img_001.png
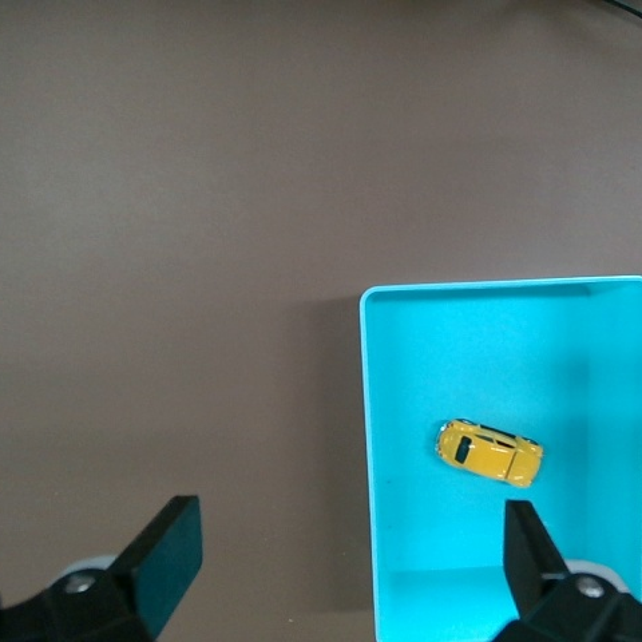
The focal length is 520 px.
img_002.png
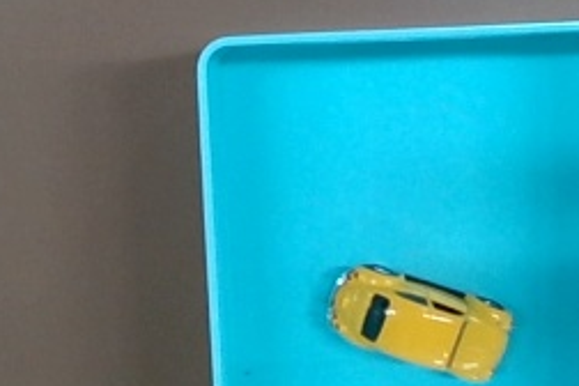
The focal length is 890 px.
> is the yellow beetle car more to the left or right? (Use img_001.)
right
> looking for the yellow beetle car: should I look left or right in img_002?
right
